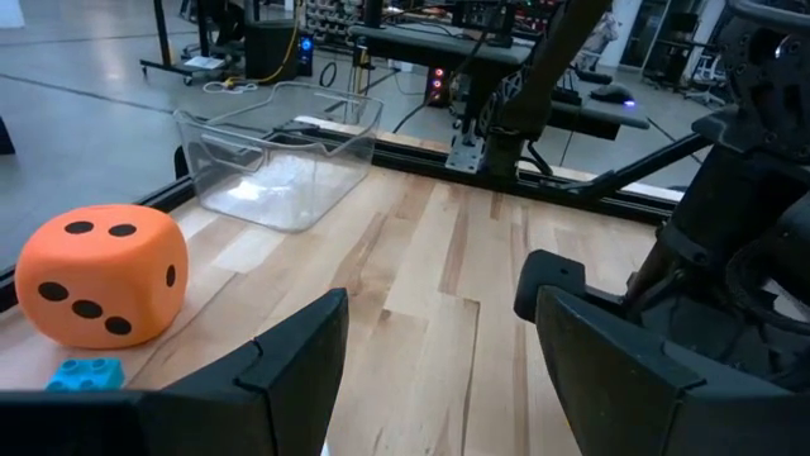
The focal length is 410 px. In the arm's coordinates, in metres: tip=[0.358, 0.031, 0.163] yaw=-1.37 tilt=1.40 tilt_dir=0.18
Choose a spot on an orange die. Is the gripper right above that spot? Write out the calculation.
Orange die: at (103, 265)
Going straight down, the gripper lands: below the image
Offset right in the image: about -0.197 m
Offset up in the image: about 0.131 m
Image right, in the arm's axes = (cos(yaw), sin(yaw)) = (cos(-1.37), sin(-1.37)) = (0.199, -0.980)
Image up, in the arm's axes = (-sin(yaw), cos(yaw)) = (0.980, 0.199)
Move = offset right * image right + offset up * image up = -0.197 * (0.199, -0.980) + 0.131 * (0.980, 0.199) = (0.089, 0.219) m
Goal = tip + move = (0.358, 0.031) + (0.089, 0.219) = (0.447, 0.250) m
Length of the move = sqrt(0.089^2 + 0.219^2) = 0.236 m
Lined up (within 0.02 m)? 0.236 >= 0.02, so no
